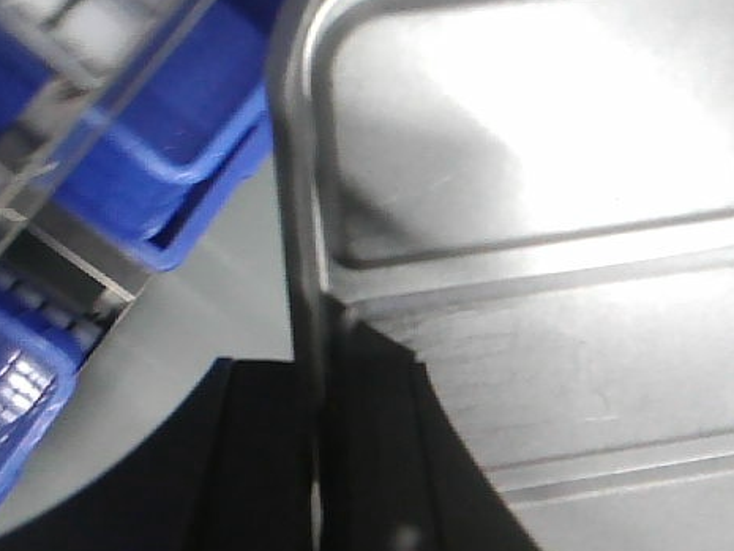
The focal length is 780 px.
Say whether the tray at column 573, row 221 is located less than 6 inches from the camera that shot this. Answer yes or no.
Yes
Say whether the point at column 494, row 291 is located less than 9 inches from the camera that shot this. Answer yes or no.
Yes
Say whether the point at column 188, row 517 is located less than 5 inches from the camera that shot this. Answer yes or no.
Yes
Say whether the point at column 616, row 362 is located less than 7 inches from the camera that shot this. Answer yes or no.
Yes
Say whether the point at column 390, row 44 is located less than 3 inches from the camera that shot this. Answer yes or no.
No
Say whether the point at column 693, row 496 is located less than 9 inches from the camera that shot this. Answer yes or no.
Yes
